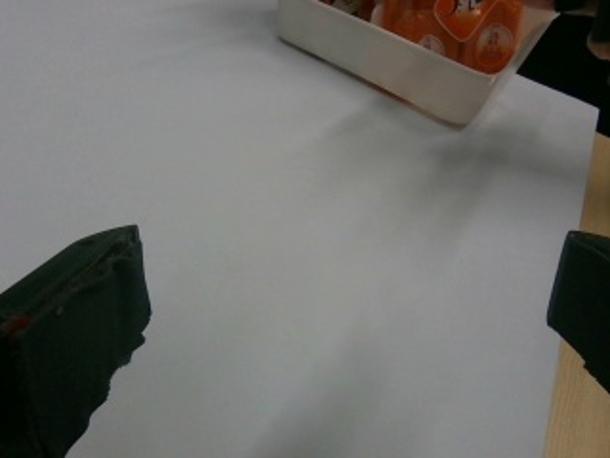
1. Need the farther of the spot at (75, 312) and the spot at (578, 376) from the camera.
The spot at (578, 376).
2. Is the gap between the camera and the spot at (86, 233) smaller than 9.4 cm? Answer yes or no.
No.
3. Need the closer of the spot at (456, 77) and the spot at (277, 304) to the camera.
The spot at (277, 304).
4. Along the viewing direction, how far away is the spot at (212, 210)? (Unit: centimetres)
22.4 cm.
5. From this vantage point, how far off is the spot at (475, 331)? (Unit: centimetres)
20.5 cm.
